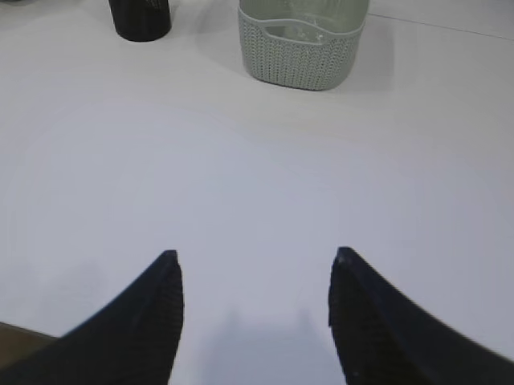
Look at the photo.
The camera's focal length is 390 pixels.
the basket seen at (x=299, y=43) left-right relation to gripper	right
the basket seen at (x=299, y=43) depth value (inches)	18
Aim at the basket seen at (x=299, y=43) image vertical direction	up
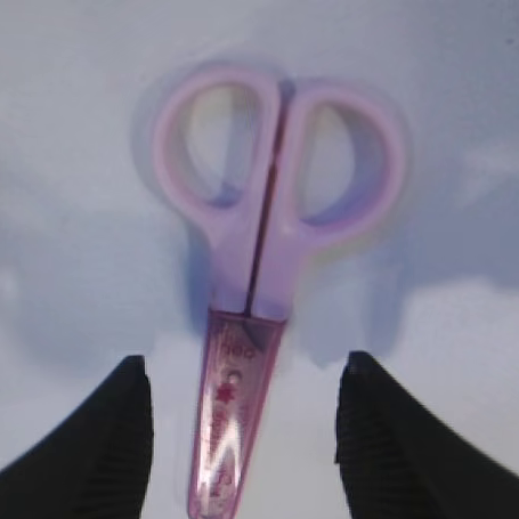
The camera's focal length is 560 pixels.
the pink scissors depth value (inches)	5
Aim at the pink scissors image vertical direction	up
